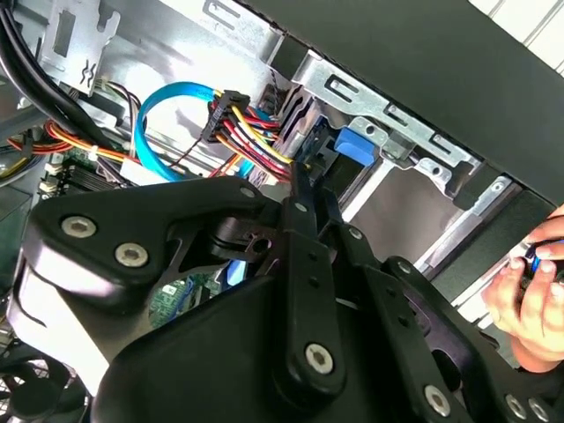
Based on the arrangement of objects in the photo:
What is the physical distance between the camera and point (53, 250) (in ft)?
0.22

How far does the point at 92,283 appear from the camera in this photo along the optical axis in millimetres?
67

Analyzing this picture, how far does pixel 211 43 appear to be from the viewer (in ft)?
0.87

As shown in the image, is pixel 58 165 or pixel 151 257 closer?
pixel 151 257

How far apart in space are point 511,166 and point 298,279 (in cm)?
10.4

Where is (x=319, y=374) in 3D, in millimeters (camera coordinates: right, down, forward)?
(7, 29, 61)

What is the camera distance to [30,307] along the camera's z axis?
76 mm

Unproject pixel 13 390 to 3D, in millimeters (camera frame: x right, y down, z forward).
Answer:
(-239, 162, 309)

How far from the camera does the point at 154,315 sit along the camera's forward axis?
39.2 cm

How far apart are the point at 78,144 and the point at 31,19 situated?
12.5cm

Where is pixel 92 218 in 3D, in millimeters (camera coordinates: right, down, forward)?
(-41, 2, 76)

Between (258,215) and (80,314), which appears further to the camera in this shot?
(258,215)

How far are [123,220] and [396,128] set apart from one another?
0.10 m

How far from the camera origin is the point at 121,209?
82 millimetres

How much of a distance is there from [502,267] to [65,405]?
1.512ft

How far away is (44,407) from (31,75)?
0.961 ft

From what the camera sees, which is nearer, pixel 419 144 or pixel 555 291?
pixel 419 144

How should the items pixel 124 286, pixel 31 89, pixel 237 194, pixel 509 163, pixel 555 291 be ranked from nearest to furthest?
pixel 124 286
pixel 237 194
pixel 509 163
pixel 31 89
pixel 555 291

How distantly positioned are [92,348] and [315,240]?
0.06m

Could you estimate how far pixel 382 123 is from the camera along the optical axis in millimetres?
142

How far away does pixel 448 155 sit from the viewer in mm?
135

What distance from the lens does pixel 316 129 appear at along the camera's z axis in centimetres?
15.3

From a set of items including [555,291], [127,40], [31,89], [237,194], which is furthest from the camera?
[555,291]
